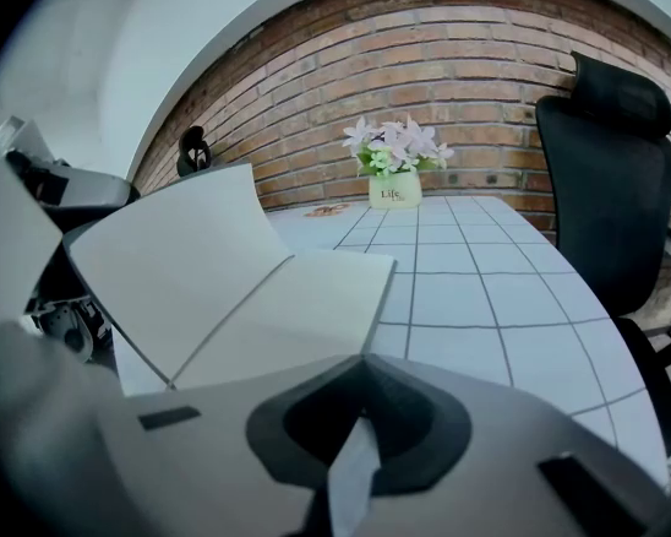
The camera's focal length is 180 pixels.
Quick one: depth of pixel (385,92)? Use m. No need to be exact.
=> 0.36 metres
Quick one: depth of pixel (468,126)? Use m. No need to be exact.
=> 0.32 metres
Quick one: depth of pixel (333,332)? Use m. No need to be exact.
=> 0.14 metres
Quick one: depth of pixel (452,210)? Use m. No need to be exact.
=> 0.31 metres
